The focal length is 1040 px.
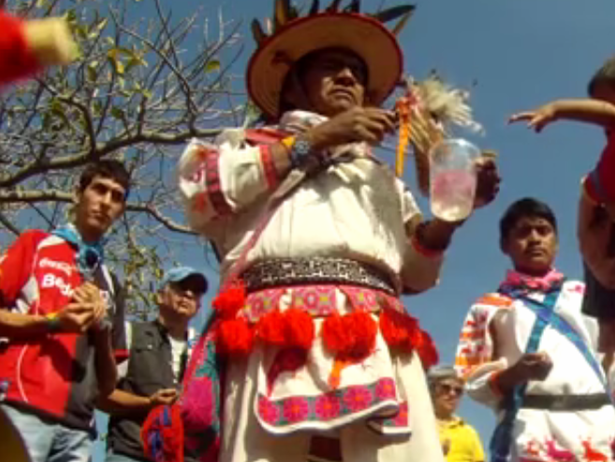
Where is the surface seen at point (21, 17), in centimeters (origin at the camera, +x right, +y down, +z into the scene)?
(-24, -18, 89)

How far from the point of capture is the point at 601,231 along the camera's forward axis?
8.54 ft

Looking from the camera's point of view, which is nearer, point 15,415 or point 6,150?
point 15,415

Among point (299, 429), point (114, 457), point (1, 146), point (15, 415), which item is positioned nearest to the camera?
point (299, 429)

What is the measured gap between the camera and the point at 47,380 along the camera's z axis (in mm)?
3514

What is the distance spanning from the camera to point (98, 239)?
395 centimetres

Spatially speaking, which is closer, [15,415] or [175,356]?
[15,415]

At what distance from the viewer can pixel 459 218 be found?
273cm

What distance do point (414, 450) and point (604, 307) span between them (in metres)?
0.73

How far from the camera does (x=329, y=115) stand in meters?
3.05

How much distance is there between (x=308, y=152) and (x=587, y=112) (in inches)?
29.0

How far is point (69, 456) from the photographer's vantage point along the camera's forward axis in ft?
11.7

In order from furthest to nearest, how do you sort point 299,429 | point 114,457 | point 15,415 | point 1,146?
point 1,146 → point 114,457 → point 15,415 → point 299,429

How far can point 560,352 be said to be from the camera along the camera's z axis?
391 cm

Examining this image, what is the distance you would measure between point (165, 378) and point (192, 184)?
6.48ft

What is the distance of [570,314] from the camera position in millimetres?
4028

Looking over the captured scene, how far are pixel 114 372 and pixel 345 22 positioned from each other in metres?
1.58

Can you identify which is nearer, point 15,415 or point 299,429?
point 299,429

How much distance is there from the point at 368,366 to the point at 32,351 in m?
1.48

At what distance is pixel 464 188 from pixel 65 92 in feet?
14.8

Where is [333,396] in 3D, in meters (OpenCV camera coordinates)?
(0.06, 0.40, 2.48)

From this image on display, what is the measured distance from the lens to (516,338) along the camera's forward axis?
4.02 m

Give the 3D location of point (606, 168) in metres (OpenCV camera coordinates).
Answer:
(0.68, -0.14, 2.37)
